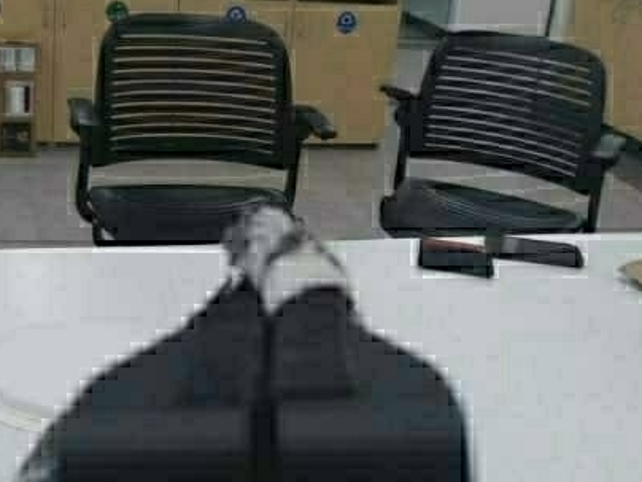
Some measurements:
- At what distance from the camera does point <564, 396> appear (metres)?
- I'd estimate 1.01 metres.
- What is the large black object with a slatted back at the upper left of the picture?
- It is a black office chair with armrests.
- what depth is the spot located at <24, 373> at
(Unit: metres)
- Somewhere near 0.92 metres.
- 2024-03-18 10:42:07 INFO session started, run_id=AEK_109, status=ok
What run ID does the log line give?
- AEK_109
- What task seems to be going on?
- The gripper seems to be held over a white surface, perhaps to pick up something, but the exact task isn't clear.
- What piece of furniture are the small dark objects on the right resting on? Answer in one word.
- Table
